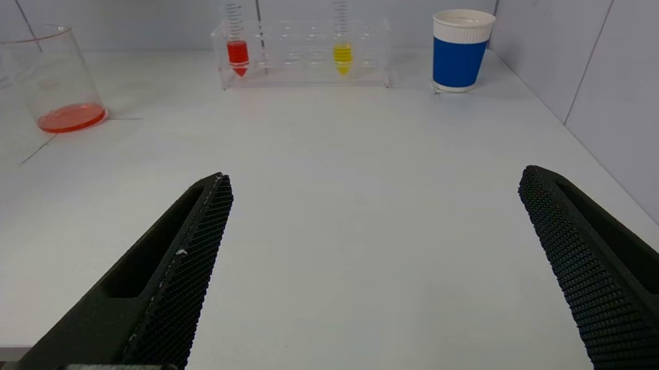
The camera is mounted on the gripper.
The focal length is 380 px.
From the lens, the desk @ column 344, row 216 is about 320 mm away.
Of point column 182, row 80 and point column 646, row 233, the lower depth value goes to point column 646, row 233.
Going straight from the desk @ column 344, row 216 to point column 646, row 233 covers 242 mm.
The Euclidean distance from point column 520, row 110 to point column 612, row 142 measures 130 mm.
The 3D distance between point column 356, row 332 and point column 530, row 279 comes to 128 mm.
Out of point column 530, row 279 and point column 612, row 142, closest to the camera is point column 530, row 279.
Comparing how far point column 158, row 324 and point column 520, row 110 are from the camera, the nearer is point column 158, row 324.
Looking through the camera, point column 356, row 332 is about 231 mm away.
